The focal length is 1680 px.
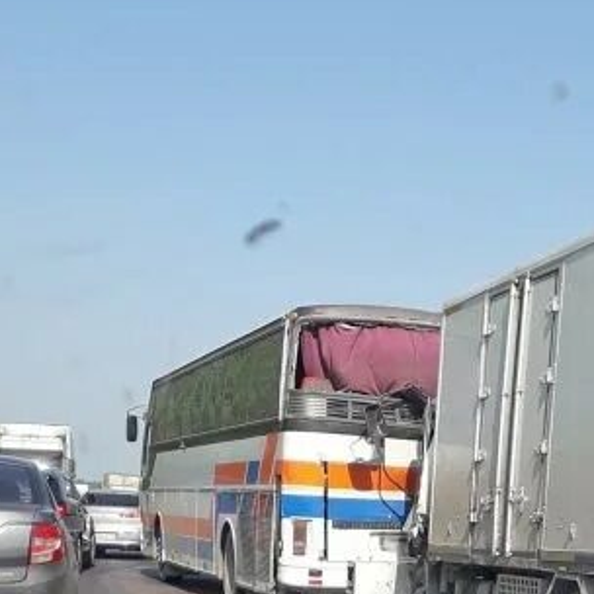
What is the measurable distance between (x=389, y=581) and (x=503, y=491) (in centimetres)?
465

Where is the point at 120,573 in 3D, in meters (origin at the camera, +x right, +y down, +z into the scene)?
(-3.44, 5.38, 32.82)

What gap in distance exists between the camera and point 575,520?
12.9 meters

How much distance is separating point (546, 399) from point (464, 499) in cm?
256

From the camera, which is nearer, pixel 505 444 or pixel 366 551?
pixel 505 444

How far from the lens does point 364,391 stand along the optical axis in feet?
63.9

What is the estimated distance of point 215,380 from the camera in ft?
80.7

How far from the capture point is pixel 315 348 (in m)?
19.5

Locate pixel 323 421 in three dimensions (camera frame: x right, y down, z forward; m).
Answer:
(0.30, 1.40, 19.00)

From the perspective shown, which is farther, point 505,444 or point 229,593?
point 229,593

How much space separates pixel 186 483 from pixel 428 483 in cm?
972

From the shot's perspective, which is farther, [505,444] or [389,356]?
[389,356]

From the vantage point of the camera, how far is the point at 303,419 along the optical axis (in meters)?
19.0

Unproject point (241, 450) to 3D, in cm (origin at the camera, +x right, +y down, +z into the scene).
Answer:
(-72, 199, 2178)

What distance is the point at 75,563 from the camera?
1348 cm

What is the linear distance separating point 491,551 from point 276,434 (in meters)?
4.89

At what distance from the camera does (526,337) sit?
47.1ft

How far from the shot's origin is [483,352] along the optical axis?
1557cm

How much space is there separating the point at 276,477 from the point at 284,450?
0.48 m

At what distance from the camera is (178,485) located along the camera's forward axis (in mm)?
27937

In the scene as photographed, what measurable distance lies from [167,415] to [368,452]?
11548mm
